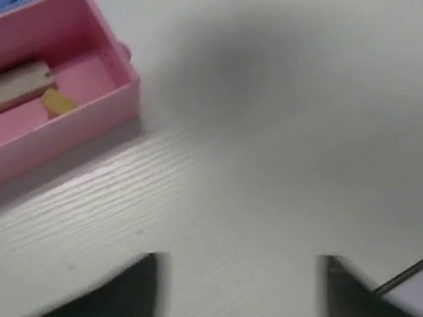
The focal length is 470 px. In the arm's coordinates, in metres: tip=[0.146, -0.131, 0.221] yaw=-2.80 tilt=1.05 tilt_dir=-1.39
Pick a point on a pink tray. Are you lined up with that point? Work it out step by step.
Pink tray: at (19, 167)
Going straight down, the gripper lands at: (177, 273)
Error right in the image ≈ -0.113 m
Error up in the image ≈ 0.072 m
Image right, in the arm's axes = (cos(yaw), sin(yaw)) = (cos(-2.80), sin(-2.80)) = (-0.942, -0.335)
Image up, in the arm's axes = (-sin(yaw), cos(yaw)) = (0.335, -0.942)
Move = error right × image right + error up × image up = -0.113 × (-0.942, -0.335) + 0.072 × (0.335, -0.942) = (0.131, -0.030) m
New position = tip + move = (0.146, -0.131) + (0.131, -0.030) = (0.277, -0.161) m
Length of the move = √(0.131² + (-0.030)²) = 0.134 m
Lined up (within 0.02 m)? 0.134 ≥ 0.02, so no
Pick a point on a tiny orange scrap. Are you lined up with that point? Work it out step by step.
Tiny orange scrap: at (60, 102)
Going straight down, the gripper lands at: (177, 273)
Error right in the image ≈ -0.091 m
Error up in the image ≈ 0.125 m
Image right, in the arm's axes = (cos(yaw), sin(yaw)) = (cos(-2.80), sin(-2.80)) = (-0.942, -0.335)
Image up, in the arm's axes = (-sin(yaw), cos(yaw)) = (0.335, -0.942)
Move = error right × image right + error up × image up = -0.091 × (-0.942, -0.335) + 0.125 × (0.335, -0.942) = (0.128, -0.087) m
New position = tip + move = (0.146, -0.131) + (0.128, -0.087) = (0.274, -0.218) m
Length of the move = √(0.128² + (-0.087)²) = 0.155 m
Lined up (within 0.02 m)? 0.155 ≥ 0.02, so no
